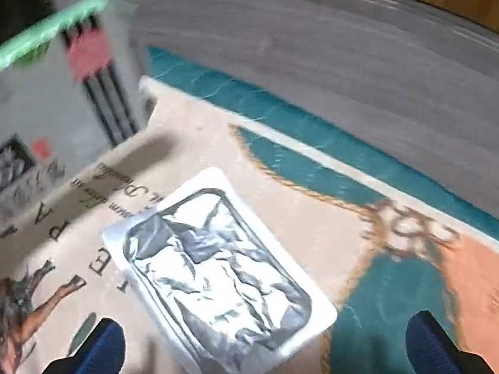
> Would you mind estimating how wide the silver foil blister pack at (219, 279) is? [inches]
2.7 in wide.
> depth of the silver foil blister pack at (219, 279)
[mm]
Around 165 mm.
